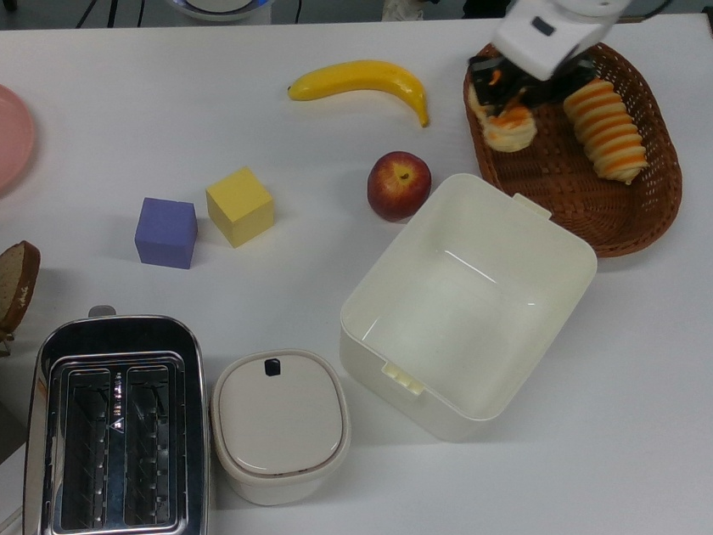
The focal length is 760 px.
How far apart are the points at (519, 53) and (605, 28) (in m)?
0.09
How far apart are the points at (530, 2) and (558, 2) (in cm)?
2.4
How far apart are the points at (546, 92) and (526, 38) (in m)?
0.16
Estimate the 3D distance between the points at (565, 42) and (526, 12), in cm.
4.4
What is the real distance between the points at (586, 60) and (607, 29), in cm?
11.6
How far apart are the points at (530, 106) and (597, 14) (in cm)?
19.3
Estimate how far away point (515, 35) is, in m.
0.68
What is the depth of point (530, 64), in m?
0.68
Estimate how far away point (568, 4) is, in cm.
66.1
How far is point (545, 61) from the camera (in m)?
0.67
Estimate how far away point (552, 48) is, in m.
0.67
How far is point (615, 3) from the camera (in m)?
0.65
